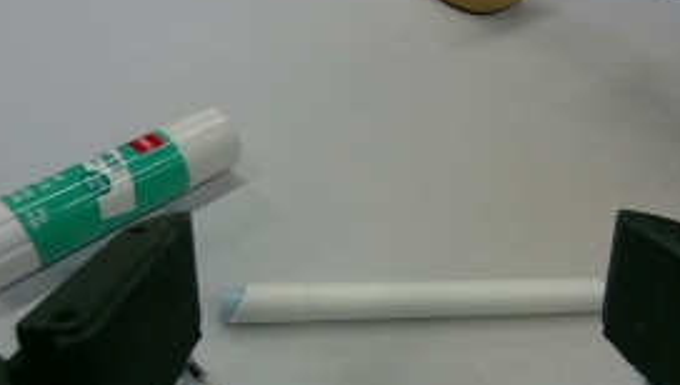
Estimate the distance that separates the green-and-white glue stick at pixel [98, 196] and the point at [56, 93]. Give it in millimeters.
roughly 95 mm

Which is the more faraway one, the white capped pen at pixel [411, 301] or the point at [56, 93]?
The point at [56, 93] is deeper.

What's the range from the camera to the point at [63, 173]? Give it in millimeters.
I'd estimate 180 mm.

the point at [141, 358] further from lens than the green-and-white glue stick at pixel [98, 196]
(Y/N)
N

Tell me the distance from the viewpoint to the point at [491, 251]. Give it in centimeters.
About 21.9 cm.

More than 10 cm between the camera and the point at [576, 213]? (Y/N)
Y

